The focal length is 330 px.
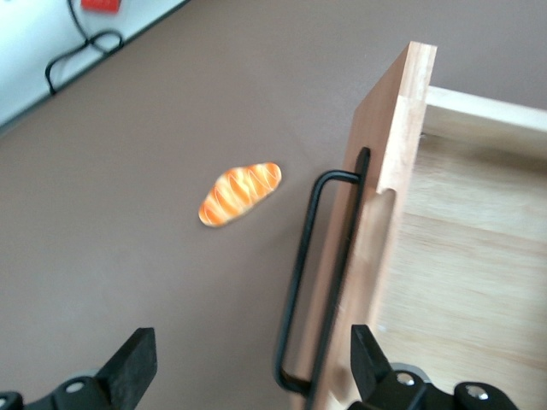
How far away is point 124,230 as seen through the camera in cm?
47.4

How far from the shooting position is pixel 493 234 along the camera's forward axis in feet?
0.946

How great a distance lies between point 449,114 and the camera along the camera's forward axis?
0.759 ft

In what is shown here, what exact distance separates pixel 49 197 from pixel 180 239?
19.8 cm

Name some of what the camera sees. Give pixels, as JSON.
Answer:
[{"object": "black bar handle", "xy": [298, 291]}]

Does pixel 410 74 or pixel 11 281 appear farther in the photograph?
pixel 11 281

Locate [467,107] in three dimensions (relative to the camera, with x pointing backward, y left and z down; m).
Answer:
(-0.221, -0.129, -0.069)

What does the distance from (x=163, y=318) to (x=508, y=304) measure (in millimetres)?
421

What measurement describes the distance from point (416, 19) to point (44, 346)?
711mm

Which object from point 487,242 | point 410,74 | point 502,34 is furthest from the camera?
point 502,34

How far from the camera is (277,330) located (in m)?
0.483

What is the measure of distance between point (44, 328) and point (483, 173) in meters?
0.589

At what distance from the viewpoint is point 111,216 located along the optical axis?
47.3 centimetres

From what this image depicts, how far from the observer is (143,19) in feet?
1.525

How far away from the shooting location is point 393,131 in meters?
0.195

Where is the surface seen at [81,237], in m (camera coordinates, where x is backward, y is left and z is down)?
(-0.474, 0.280, 0.039)

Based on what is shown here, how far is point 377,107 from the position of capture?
9.57 inches
